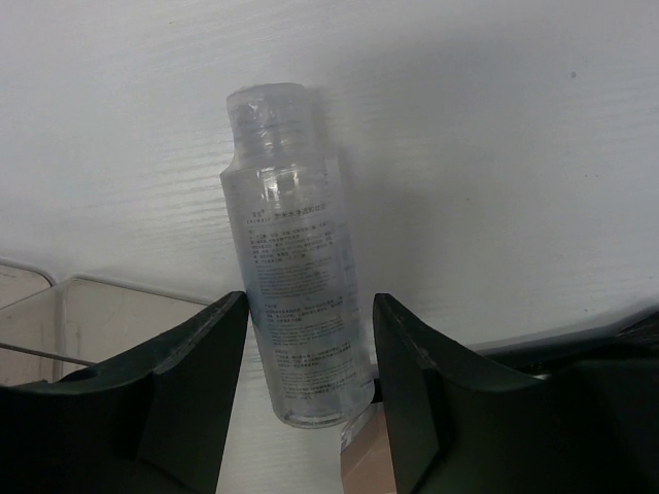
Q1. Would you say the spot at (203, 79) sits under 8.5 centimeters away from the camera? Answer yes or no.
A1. No

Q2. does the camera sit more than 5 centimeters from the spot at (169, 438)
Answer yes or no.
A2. Yes

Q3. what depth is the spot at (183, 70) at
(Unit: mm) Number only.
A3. 150

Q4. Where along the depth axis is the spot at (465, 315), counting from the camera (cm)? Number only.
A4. 16.7

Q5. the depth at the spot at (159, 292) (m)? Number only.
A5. 0.172

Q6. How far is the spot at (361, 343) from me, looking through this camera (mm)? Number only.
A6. 124

